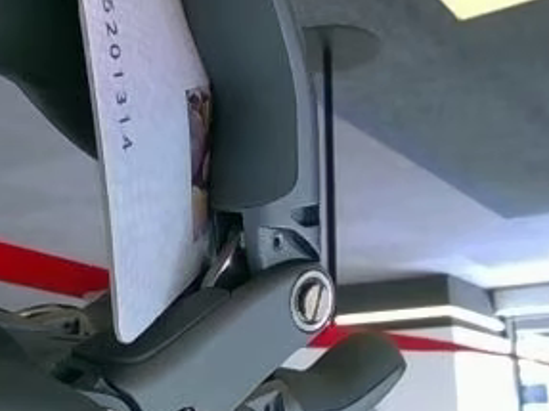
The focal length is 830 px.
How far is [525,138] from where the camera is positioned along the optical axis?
10.745 ft

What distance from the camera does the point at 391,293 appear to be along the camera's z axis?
19.856ft

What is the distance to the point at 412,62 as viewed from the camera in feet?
8.414

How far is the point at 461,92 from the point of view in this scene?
2817mm
